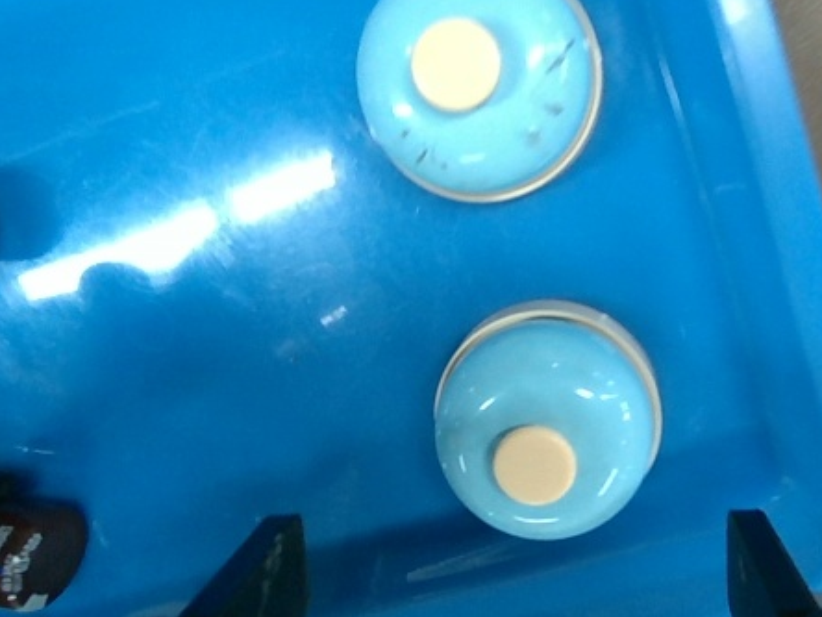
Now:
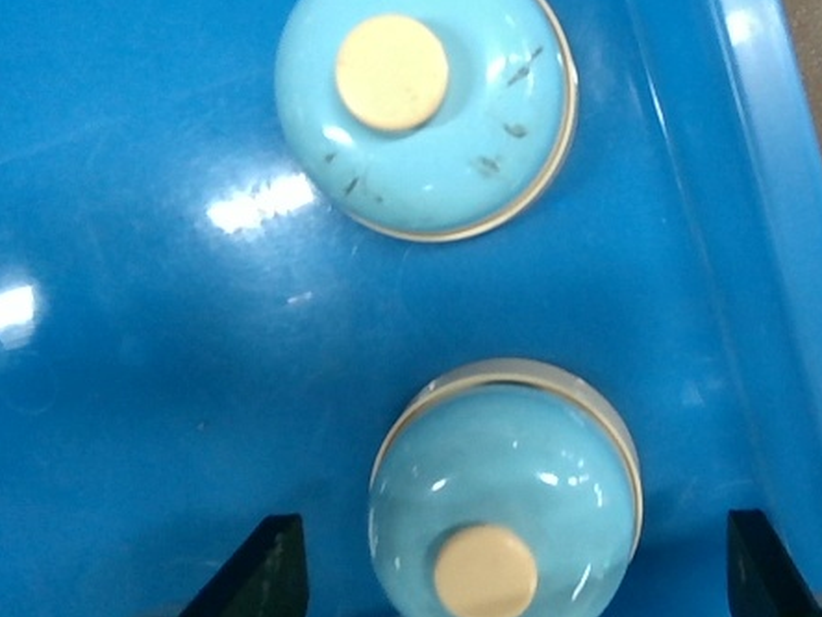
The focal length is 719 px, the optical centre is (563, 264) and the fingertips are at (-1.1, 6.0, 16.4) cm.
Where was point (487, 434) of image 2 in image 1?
[532, 357]
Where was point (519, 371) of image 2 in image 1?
[556, 308]
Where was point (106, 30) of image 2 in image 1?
[209, 26]
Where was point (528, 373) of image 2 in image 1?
[564, 310]
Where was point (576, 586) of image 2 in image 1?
[607, 479]
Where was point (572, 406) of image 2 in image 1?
[602, 337]
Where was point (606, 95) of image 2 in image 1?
[627, 75]
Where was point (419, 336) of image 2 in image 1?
[472, 281]
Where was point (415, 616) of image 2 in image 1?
[477, 503]
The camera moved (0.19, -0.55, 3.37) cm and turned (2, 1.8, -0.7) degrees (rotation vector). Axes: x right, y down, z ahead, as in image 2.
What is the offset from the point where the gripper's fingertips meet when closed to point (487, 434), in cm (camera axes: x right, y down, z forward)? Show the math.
In image 1: (532, 357)
Lens distortion: small
Corrected for the turn = (532, 357) rotated by (-2, -1.8, 0.7) degrees = (508, 382)
Disparity in y = 382 - 434 = -52 px
Pixels from centre = 382 - 264 = 118 px
Depth = (focal length * move down - pixels from centre * move ahead) / disparity = (719 * (-0.55) - 118 * 3.37) / (-52) = (-395.45 - 397.66) / (-52) = -793.11 / (-52) = 15.3 cm
Right of the camera = (x - centre x) * depth / focal length = (487 - 563) * 15.3 / 719 = -1.6 cm
Down from the camera = (y - centre y) * depth / focal length = (434 - 264) * 15.3 / 719 = 3.6 cm
Offset = (right, down, depth) - fingertips = (-1.6, 3.6, 15.3) - (-1.1, 6.0, 16.4) = (-0.5, -2.4, -1.1) cm
Between the fingers? no
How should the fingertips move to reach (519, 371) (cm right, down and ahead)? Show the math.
In image 1: (556, 308)
Lens distortion: small
Corrected for the turn = (556, 308) rotated by (-2, -1.8, 0.7) degrees = (533, 333)
Disparity in y = 333 - 371 = -38 px
Pixels from centre = 333 - 264 = 69 px
Depth = (focal length * move down - pixels from centre * move ahead) / disparity = (719 * (-0.55) - 69 * 3.37) / (-38) = (-395.45 - 232.53) / (-38) = -627.98 / (-38) = 16.5 cm
Right of the camera = (x - centre x) * depth / focal length = (519 - 563) * 16.5 / 719 = -1.0 cm
Down from the camera = (y - centre y) * depth / focal length = (371 - 264) * 16.5 / 719 = 2.5 cm
Offset = (right, down, depth) - fingertips = (-1.0, 2.5, 16.5) - (-1.1, 6.0, 16.4) = (0.1, -3.5, 0.1) cm
Between the fingers? no
